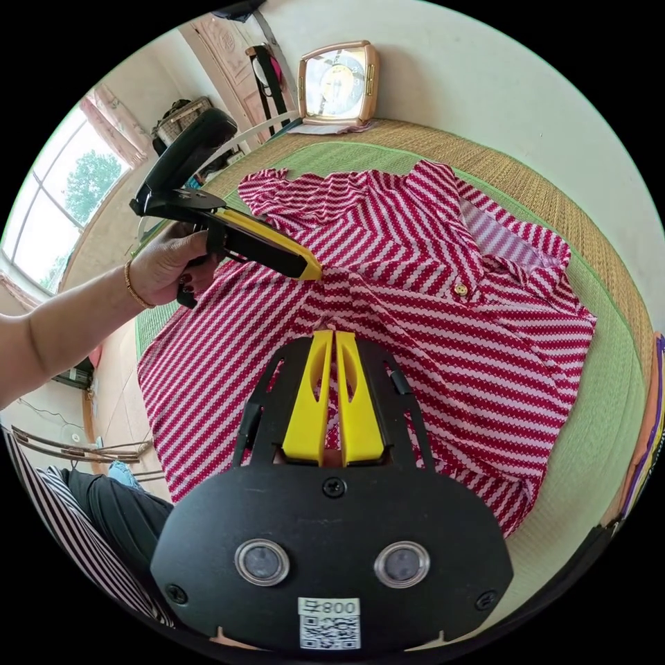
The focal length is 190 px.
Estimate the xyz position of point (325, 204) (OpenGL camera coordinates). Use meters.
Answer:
(-0.009, 0.191, -0.238)

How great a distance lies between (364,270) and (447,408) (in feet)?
0.48

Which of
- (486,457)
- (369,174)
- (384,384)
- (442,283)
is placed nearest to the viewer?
(384,384)

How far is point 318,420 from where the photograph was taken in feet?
0.23

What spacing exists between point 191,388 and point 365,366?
0.21 meters

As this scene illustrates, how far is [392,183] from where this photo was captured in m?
0.22

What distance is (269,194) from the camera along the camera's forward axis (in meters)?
0.28

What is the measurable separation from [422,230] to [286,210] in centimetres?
18.3

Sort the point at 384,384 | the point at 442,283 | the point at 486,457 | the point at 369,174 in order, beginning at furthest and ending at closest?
the point at 369,174 → the point at 442,283 → the point at 486,457 → the point at 384,384

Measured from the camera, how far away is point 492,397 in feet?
0.41

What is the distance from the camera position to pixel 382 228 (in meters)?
0.21

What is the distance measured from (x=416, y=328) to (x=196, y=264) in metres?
0.21

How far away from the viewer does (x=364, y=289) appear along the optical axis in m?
0.17

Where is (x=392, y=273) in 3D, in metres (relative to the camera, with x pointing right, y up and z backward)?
(0.059, 0.063, -0.177)

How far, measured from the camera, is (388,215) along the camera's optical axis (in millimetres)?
211

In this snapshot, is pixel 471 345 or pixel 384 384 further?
pixel 471 345

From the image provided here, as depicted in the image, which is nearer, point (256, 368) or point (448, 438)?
point (448, 438)

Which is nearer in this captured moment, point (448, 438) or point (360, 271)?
point (448, 438)

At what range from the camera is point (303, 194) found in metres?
0.26

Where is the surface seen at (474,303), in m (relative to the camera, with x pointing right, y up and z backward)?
(0.131, 0.033, -0.150)

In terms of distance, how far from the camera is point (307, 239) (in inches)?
8.79

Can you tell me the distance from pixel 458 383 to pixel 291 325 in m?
0.16
